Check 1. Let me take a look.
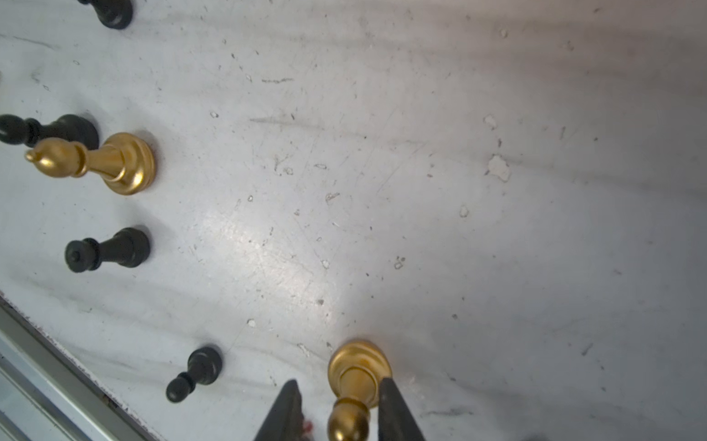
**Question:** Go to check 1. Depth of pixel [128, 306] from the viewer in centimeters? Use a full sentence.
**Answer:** Seen from the camera, pixel [128, 306] lies at a depth of 14.2 cm.

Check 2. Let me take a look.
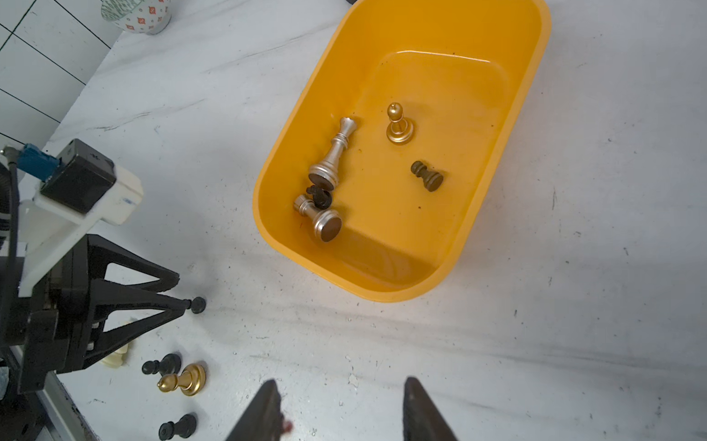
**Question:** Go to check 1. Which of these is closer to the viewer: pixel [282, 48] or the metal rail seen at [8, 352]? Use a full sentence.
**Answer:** When pixel [282, 48] and the metal rail seen at [8, 352] are compared by distance to the camera, the closer is pixel [282, 48].

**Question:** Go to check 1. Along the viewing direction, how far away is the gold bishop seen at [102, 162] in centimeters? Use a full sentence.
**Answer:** The estimated depth of the gold bishop seen at [102, 162] from the camera is 11.6 cm.

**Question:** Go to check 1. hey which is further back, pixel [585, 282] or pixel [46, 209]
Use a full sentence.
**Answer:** Seen from the camera, of pixel [585, 282] and pixel [46, 209] the further one is pixel [46, 209].

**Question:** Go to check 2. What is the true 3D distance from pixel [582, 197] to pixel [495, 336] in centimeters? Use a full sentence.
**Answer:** Pixel [495, 336] lies at a distance from pixel [582, 197] of about 11.5 cm.

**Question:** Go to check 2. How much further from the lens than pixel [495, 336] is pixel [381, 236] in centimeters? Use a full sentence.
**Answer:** The distance from the camera to pixel [381, 236] exceeds that to pixel [495, 336] by 4.4 cm.

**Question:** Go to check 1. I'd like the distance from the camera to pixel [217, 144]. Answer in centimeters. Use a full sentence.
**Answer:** The camera is separated from pixel [217, 144] by 12.8 cm.

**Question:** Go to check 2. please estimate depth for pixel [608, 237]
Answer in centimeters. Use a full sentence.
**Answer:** Pixel [608, 237] is at a depth of 22.2 cm.

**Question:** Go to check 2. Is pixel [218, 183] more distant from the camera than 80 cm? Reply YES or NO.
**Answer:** NO

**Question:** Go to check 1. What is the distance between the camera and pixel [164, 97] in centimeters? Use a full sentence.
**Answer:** Measured from the camera, pixel [164, 97] is 13.1 cm away.

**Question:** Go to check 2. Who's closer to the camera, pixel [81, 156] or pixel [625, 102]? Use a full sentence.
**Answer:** Looking at pixel [81, 156] and pixel [625, 102], the camera sits closer to pixel [81, 156].

